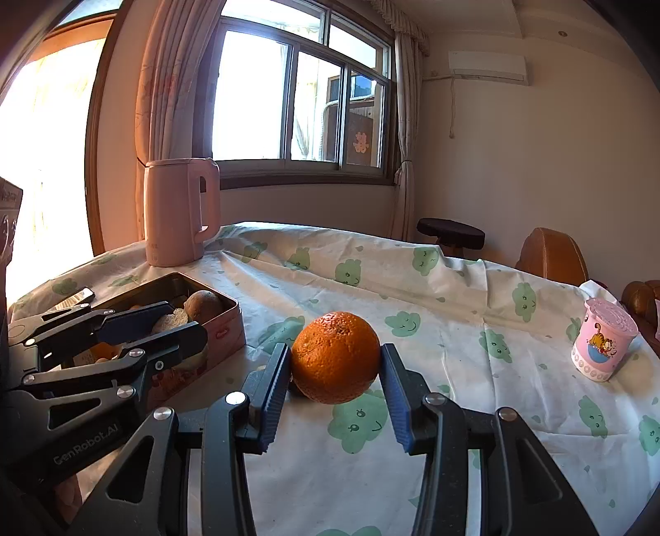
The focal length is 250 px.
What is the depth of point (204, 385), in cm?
19.4
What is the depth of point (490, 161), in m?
1.785
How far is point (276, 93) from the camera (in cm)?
121.1
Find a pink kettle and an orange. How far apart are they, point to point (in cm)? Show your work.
Pink kettle: pixel (175, 185), depth ≈ 38.4 cm
Orange: pixel (335, 363), depth ≈ 10.1 cm
Gap across the image ≈ 37.0 cm
Depth gap = 38.4 - 10.1 = 28.3 cm
Distance = √(gap across the image² + depth gap²) = √(37.0² + 28.3²) = 46.6 cm
